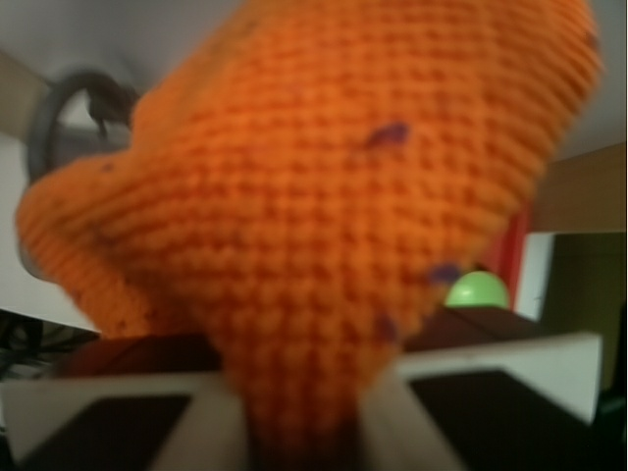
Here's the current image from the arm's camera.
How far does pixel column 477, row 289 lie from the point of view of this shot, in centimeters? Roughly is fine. Its depth is about 33cm.
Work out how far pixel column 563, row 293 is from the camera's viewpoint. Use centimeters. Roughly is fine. It's about 36cm away.
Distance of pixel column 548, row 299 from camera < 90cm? Yes
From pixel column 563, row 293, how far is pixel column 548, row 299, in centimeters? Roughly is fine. Roughly 2cm.
